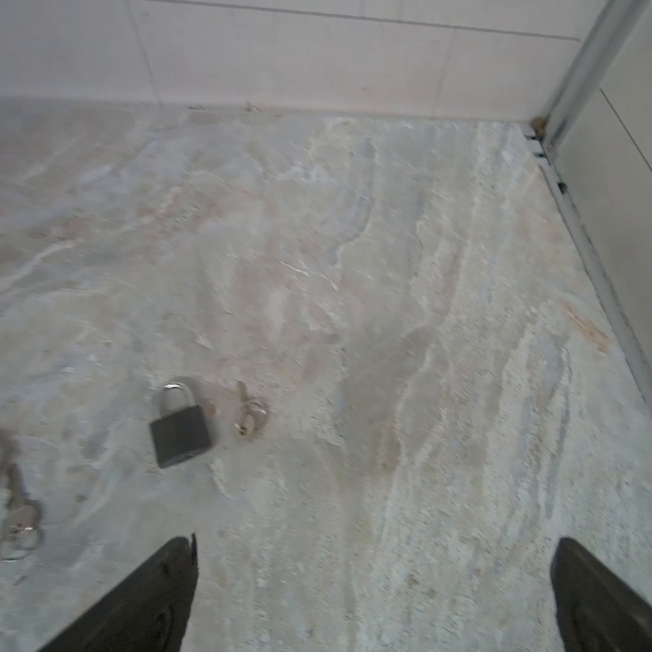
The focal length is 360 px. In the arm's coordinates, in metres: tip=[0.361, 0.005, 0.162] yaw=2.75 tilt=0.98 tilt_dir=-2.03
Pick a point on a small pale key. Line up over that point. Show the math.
Small pale key: at (247, 414)
Going straight down, the gripper lands at: (334, 568)
Offset right in the picture ~ -0.064 m
Offset up in the picture ~ 0.088 m
Picture right, in the arm's axes = (cos(yaw), sin(yaw)) = (cos(2.75), sin(2.75)) = (-0.924, 0.382)
Picture up, in the arm's axes = (-sin(yaw), cos(yaw)) = (-0.382, -0.924)
Move = offset right * picture right + offset up * picture up = -0.064 * (-0.924, 0.382) + 0.088 * (-0.382, -0.924) = (0.026, -0.106) m
New position = tip + move = (0.361, 0.005) + (0.026, -0.106) = (0.387, -0.101) m
Distance to move = sqrt(0.026**2 + (-0.106)**2) = 0.109 m
Lined up to begin with (within 0.02 m)? 0.109 >= 0.02, so no
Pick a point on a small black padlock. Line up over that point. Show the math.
Small black padlock: at (180, 432)
Going straight down, the gripper lands at: (334, 568)
Offset right in the picture ~ -0.101 m
Offset up in the picture ~ 0.072 m
Picture right, in the arm's axes = (cos(yaw), sin(yaw)) = (cos(2.75), sin(2.75)) = (-0.924, 0.382)
Picture up, in the arm's axes = (-sin(yaw), cos(yaw)) = (-0.382, -0.924)
Move = offset right * picture right + offset up * picture up = -0.101 * (-0.924, 0.382) + 0.072 * (-0.382, -0.924) = (0.066, -0.105) m
New position = tip + move = (0.361, 0.005) + (0.066, -0.105) = (0.427, -0.100) m
Distance to move = sqrt(0.066**2 + (-0.105)**2) = 0.124 m
Lined up to begin with (within 0.02 m)? 0.124 >= 0.02, so no
